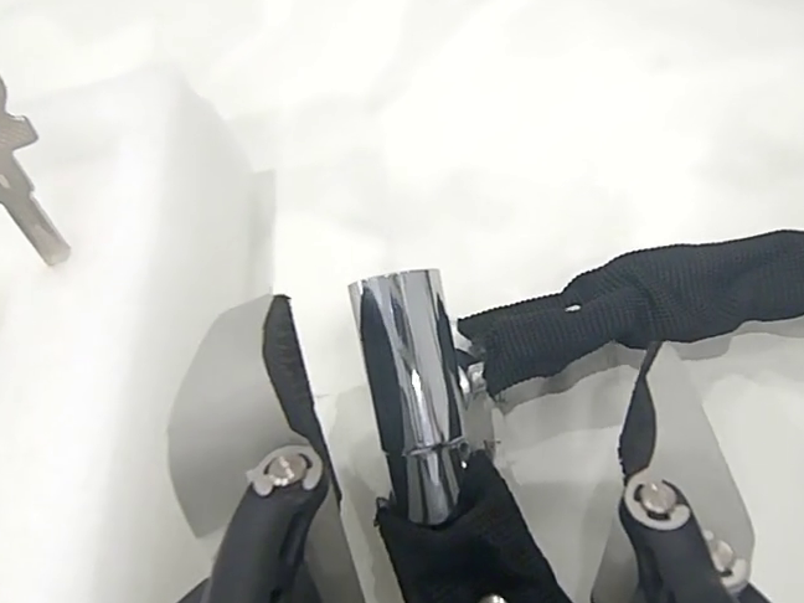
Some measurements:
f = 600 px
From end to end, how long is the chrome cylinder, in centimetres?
4.7 centimetres

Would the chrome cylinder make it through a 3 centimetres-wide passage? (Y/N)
Y

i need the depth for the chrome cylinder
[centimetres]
11.0 centimetres

